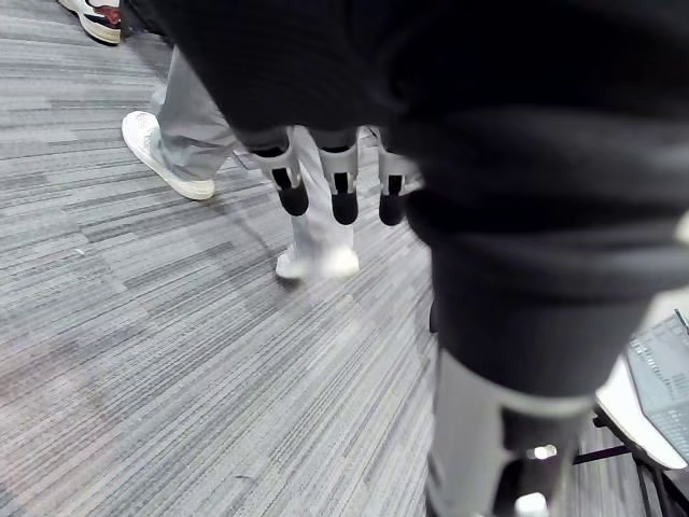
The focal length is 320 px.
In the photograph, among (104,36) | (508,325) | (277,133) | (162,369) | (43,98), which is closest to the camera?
(508,325)

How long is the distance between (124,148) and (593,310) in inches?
36.04

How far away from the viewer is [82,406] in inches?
18.06

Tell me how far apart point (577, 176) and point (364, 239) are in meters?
1.023

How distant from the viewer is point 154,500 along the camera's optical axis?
450 mm

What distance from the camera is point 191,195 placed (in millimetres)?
757

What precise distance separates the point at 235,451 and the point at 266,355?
0.175 metres

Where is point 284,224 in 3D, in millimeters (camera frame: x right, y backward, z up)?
(-189, -895, 121)

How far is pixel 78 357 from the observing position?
19.09 inches

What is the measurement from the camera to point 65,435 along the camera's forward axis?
43.4cm

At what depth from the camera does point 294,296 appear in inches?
30.73

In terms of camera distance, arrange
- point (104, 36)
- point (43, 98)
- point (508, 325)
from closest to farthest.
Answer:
point (508, 325), point (43, 98), point (104, 36)

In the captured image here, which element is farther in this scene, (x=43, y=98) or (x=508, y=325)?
(x=43, y=98)

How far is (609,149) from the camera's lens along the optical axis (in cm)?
5.0

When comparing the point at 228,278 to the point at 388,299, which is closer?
the point at 228,278

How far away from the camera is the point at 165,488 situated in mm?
463

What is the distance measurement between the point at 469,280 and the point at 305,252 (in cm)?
67.6

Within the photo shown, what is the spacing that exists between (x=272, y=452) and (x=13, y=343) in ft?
1.363

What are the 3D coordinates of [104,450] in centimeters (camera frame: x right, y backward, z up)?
(-34.3, -44.8, -25.1)

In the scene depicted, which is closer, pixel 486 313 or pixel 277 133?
pixel 486 313

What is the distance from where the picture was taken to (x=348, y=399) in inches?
28.11

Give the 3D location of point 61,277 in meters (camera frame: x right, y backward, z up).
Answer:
(-0.473, -0.529, -0.014)

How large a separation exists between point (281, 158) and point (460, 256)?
8.8cm
